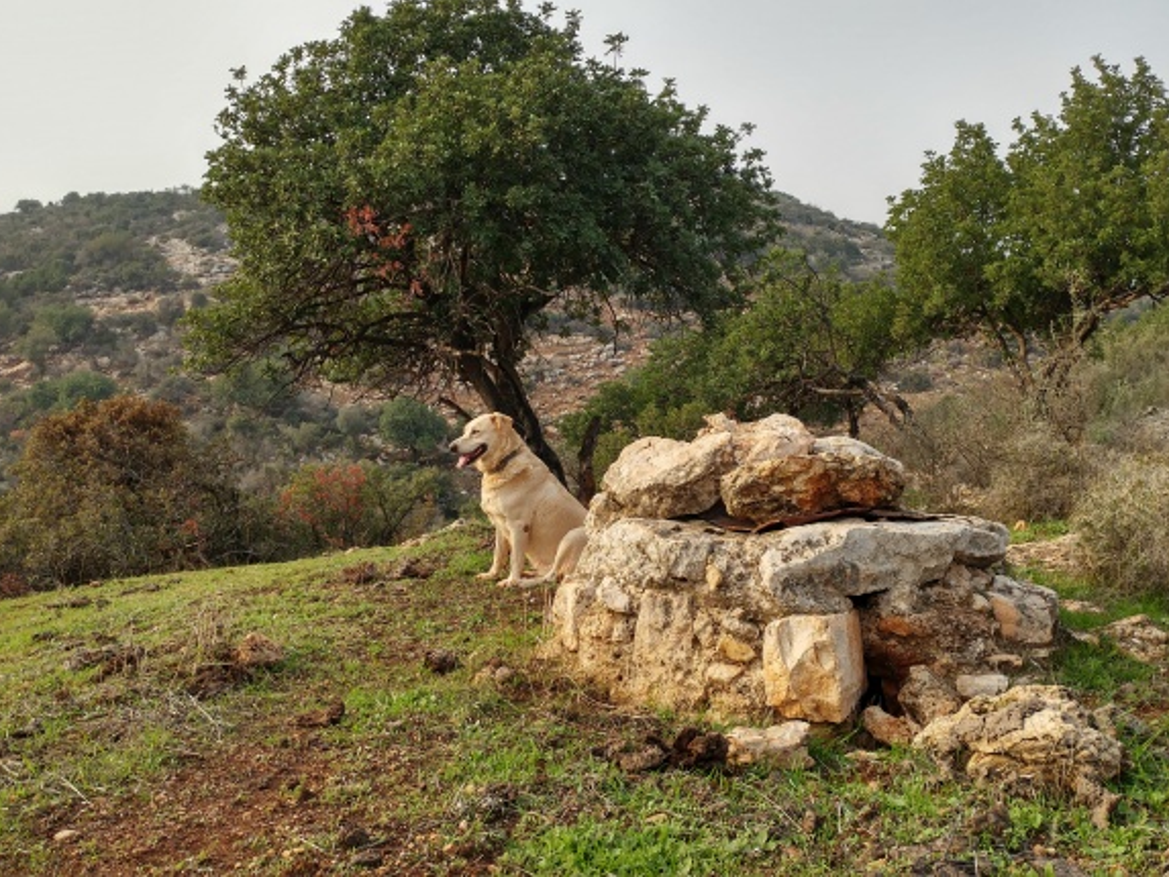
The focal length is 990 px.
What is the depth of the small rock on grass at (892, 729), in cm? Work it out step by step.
Edges: (861, 717), (913, 740)
Physical size ≈ 30.8 cm
Size in pixels = √((913 − 861)² + (740 − 717)²) = 57 px
Depth = focal length × physical size ÷ size in pixels = 990 × 30.8 ÷ 57 = 534.9 cm
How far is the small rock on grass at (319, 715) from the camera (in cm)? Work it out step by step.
Edges: (293, 723), (346, 710)
Physical size ≈ 32.0 cm
Size in pixels = √((346 − 293)² + (723 − 710)²) = 55 px
Depth = focal length × physical size ÷ size in pixels = 990 × 32.0 ÷ 55 = 576.0 cm
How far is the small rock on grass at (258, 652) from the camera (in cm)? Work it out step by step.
Edges: (233, 654), (283, 654)
Physical size ≈ 34.5 cm
Size in pixels = 283 − 233 = 50 px
Depth = focal length × physical size ÷ size in pixels = 990 × 34.5 ÷ 50 = 683.1 cm
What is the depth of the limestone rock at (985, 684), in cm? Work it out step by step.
Edges: (955, 687), (1009, 684)
Physical size ≈ 30.5 cm
Size in pixels = √((1009 − 955)² + (687 − 684)²) = 54 px
Depth = focal length × physical size ÷ size in pixels = 990 × 30.5 ÷ 54 = 559.2 cm
